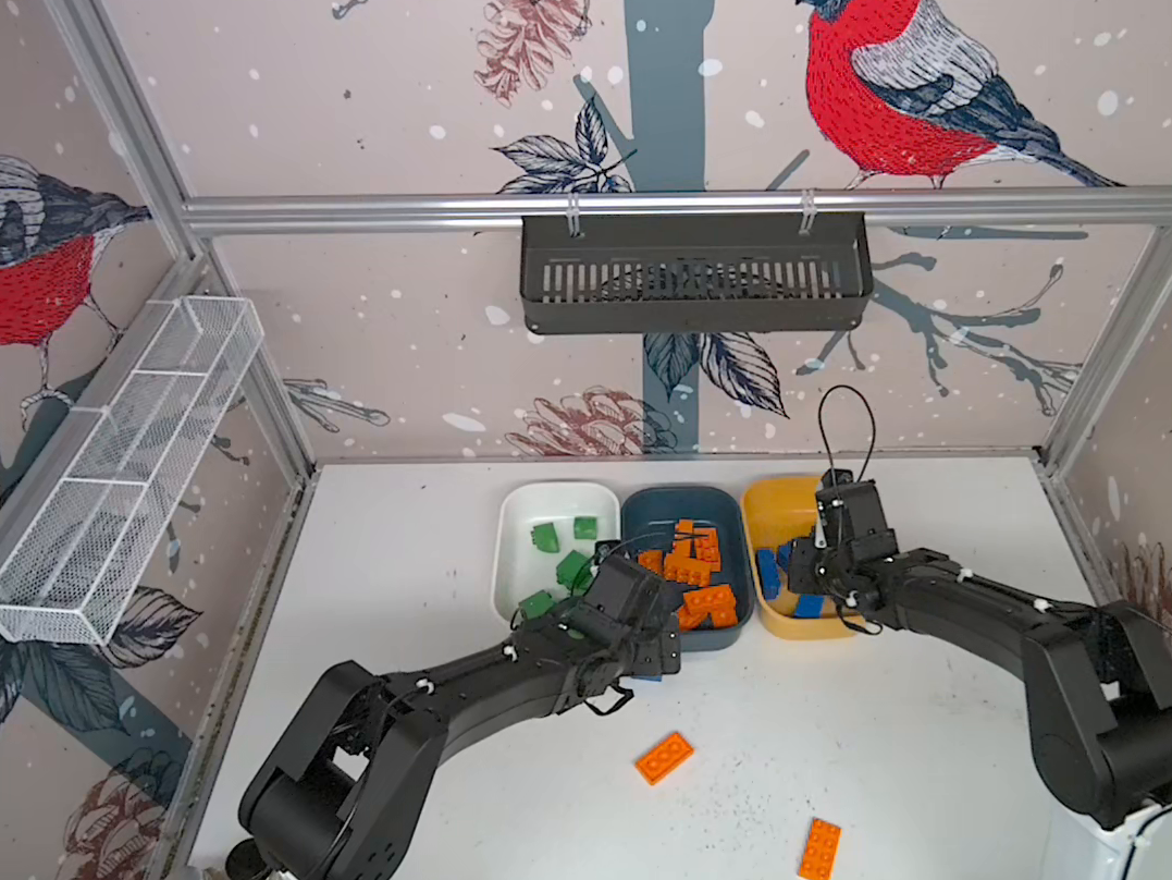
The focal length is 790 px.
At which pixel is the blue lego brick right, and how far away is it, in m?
(770, 595), 1.054 m
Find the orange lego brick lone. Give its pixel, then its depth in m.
(823, 840), 0.856 m
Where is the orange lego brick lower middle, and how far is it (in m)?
(717, 601), 1.041 m
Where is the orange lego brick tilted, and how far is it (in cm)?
(671, 752), 92.0 cm
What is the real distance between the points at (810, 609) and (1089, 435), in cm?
55.1
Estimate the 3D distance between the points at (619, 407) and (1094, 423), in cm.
71.3
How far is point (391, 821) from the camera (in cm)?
47.2
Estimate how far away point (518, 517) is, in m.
1.13
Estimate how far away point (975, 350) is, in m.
1.14
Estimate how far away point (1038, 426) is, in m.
1.23
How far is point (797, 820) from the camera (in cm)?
87.7
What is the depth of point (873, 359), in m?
1.16
